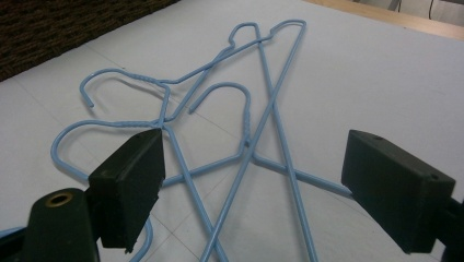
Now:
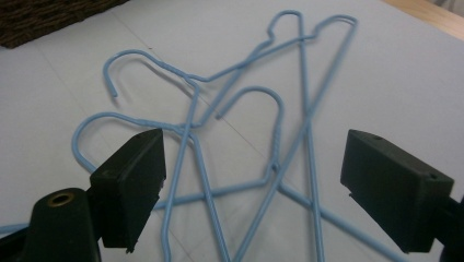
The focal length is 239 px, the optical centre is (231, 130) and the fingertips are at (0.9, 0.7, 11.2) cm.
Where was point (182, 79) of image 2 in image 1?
[154, 85]
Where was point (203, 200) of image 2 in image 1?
[182, 181]
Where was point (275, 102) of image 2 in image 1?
[242, 92]
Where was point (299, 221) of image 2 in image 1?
[277, 186]
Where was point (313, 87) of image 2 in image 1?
[275, 77]
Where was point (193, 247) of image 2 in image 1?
[176, 225]
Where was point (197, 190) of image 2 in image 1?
[176, 173]
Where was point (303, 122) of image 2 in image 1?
[269, 103]
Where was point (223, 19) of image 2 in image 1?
[188, 36]
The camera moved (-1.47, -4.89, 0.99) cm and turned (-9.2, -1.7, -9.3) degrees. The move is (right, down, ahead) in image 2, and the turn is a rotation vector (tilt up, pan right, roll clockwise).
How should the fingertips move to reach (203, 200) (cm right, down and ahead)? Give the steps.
Same point in image 1: (182, 181)
Lens distortion: small
With the camera's turn undone = (182, 181) rotated by (9.2, 1.7, 9.3) degrees = (186, 134)
Shift in y = 134 − 200 = -66 px
Pixels from centre = 134 − 130 = 4 px
Depth = (focal length × move down − pixels from centre × move ahead) / shift = (239 × (-4.89) − 4 × 0.99) / (-66) = (-1168.71 − 3.96) / (-66) = -1172.67 / (-66) = 17.8 cm
Right of the camera = (x − centre x) × depth / focal length = (203 − 231) × 17.8 / 239 = -2.1 cm
Down from the camera = (y − centre y) × depth / focal length = (200 − 130) × 17.8 / 239 = 5.2 cm
From the fingertips = (right, down, depth) − fingertips = (-2.1, 5.2, 17.8) − (0.9, 0.7, 11.2) = (-3.0, 4.5, 6.6) cm
Between the fingers? no
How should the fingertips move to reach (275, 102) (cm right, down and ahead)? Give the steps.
Same point in image 1: (242, 92)
Lens distortion: small
With the camera's turn undone = (242, 92) rotated by (9.2, 1.7, 9.3) degrees = (259, 54)
Shift in y = 54 − 102 = -48 px
Pixels from centre = 54 − 130 = -76 px
Depth = (focal length × move down − pixels from centre × move ahead) / shift = (239 × (-4.89) − (-76) × 0.99) / (-48) = (-1168.71 − (-75.24)) / (-48) = -1093.47 / (-48) = 22.8 cm
Right of the camera = (x − centre x) × depth / focal length = (275 − 231) × 22.8 / 239 = 4.2 cm
Down from the camera = (y − centre y) × depth / focal length = (102 − 130) × 22.8 / 239 = -2.7 cm
From the fingertips = (right, down, depth) − fingertips = (4.2, -2.7, 22.8) − (0.9, 0.7, 11.2) = (3.3, -3.4, 11.6) cm
Between the fingers? no
